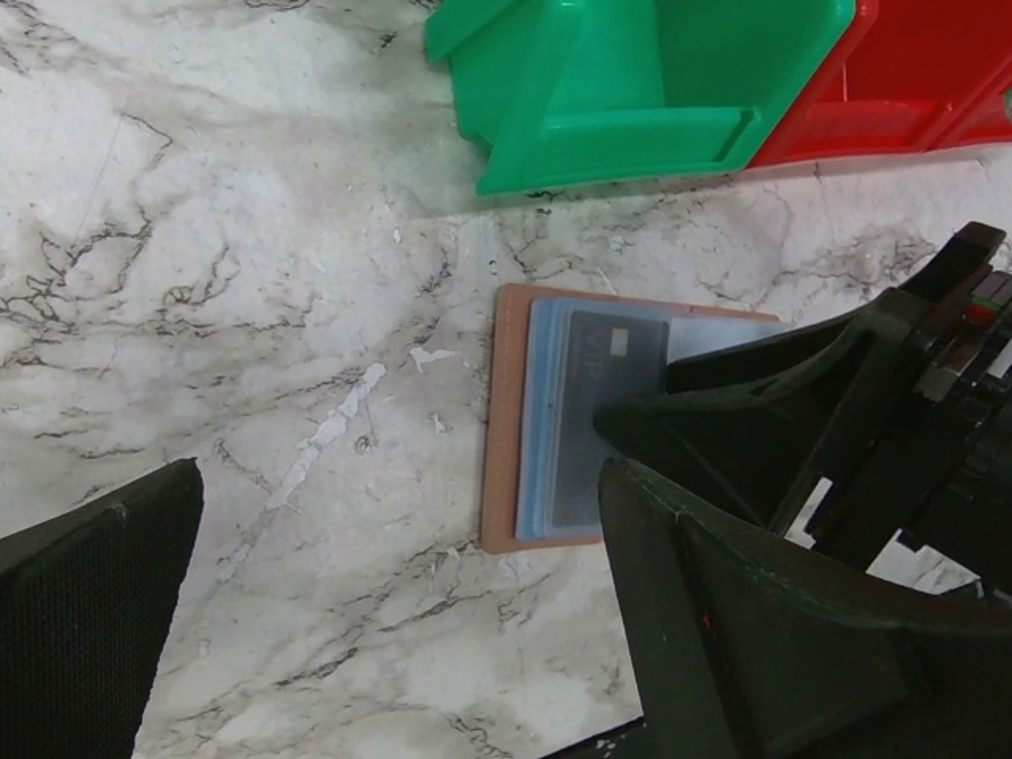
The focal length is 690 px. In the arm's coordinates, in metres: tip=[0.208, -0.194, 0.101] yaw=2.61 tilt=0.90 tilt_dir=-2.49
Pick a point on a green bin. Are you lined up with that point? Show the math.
Green bin: at (611, 87)
Going straight down, the gripper lands at: (290, 428)
Gap right in the image ≈ 0.131 m
Gap up in the image ≈ 0.133 m
Image right, in the arm's axes = (cos(yaw), sin(yaw)) = (cos(2.61), sin(2.61)) = (-0.862, 0.507)
Image up, in the arm's axes = (-sin(yaw), cos(yaw)) = (-0.507, -0.862)
Move = gap right × image right + gap up × image up = 0.131 × (-0.862, 0.507) + 0.133 × (-0.507, -0.862) = (-0.180, -0.048) m
New position = tip + move = (0.208, -0.194) + (-0.180, -0.048) = (0.028, -0.242) m
Length of the move = √((-0.180)² + (-0.048)²) = 0.186 m
Lined up (within 0.02 m)? 0.186 ≥ 0.02, so no
